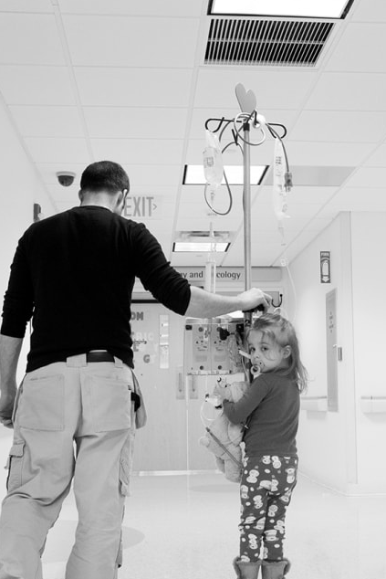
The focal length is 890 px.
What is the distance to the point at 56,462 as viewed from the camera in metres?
2.79

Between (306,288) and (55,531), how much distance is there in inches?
199

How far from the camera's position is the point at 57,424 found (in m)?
2.79

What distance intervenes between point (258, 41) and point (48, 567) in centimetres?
277

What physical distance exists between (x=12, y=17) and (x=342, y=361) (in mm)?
5037

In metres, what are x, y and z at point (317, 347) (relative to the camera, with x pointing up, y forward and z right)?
(-0.62, 9.47, 1.32)

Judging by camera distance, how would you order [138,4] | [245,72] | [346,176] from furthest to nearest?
[346,176] > [245,72] > [138,4]

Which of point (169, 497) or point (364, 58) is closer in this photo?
point (364, 58)

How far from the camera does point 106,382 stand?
111 inches

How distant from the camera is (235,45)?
14.3 ft

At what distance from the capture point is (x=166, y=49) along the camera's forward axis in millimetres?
4423

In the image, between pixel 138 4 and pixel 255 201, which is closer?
pixel 138 4

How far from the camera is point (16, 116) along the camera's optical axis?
5413 millimetres

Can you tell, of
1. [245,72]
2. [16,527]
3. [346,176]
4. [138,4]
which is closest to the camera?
[16,527]

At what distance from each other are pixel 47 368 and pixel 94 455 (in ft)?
1.01

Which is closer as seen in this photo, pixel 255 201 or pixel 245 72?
pixel 245 72

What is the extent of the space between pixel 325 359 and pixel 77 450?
644cm

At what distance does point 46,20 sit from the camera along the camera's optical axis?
161 inches

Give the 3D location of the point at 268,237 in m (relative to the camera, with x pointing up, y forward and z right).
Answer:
(0.54, 9.26, 0.79)

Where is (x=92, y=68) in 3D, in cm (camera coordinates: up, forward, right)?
(114, 466, -52)

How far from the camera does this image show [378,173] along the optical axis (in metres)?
6.73

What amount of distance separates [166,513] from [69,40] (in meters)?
3.72

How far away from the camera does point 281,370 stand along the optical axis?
3109mm
